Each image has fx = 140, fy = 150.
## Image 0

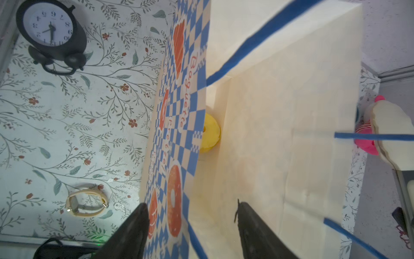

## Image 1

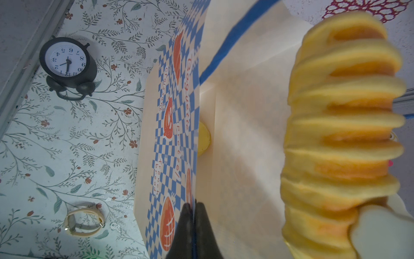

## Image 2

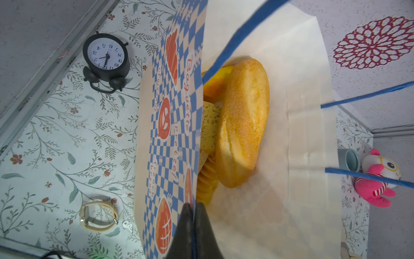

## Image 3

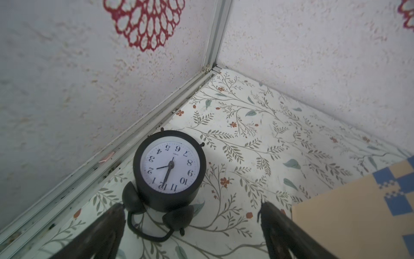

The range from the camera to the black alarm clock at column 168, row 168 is seventeen centimetres.
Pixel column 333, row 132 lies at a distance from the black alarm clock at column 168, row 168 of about thirty-six centimetres.
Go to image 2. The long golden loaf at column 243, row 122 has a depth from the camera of nineteen centimetres.
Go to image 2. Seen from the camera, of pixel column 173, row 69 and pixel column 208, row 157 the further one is pixel column 208, row 157.
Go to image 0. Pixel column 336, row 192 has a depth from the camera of thirteen centimetres.
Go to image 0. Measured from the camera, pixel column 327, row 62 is fourteen centimetres away.
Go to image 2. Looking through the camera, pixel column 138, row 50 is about thirty-seven centimetres away.
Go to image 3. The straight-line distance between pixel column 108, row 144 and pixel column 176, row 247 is nineteen centimetres.
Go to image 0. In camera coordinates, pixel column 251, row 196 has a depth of twenty-one centimetres.
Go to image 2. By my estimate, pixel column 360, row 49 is forty-five centimetres from the camera.
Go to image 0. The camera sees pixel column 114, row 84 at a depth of thirty-one centimetres.
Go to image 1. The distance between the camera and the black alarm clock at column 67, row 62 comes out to thirty centimetres.
